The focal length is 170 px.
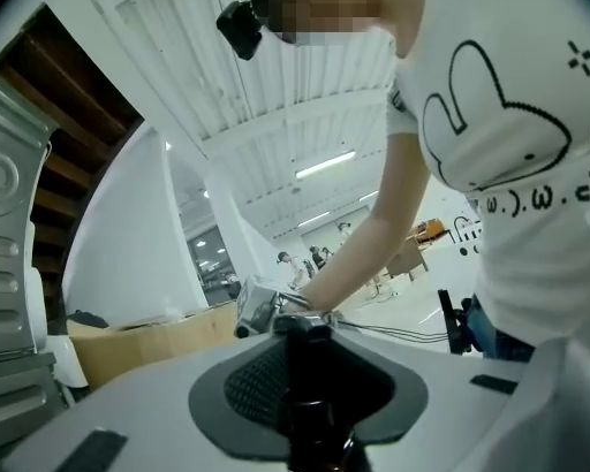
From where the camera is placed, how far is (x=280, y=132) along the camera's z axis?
228.3 cm

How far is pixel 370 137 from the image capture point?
3.207m

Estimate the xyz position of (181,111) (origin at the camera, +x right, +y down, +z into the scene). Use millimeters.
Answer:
(-1079, -1199, 1304)

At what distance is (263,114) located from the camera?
186.2 centimetres

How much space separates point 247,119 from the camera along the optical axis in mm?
1829

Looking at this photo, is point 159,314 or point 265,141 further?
point 265,141

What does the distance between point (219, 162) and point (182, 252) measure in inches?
67.21

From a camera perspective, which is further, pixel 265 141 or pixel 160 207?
pixel 265 141

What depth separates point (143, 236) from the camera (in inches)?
39.12

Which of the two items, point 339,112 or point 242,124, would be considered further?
point 339,112

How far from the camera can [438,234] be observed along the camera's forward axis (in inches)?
159.02

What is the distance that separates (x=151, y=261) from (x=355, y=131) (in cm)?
350.4

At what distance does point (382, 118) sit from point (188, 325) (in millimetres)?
3854

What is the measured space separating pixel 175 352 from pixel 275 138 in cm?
263.6

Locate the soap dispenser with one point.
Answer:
(317, 444)

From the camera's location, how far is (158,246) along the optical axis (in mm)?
975

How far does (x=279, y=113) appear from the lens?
1.868m

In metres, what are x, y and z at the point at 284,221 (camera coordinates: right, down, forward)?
(-0.321, -0.424, 5.048)
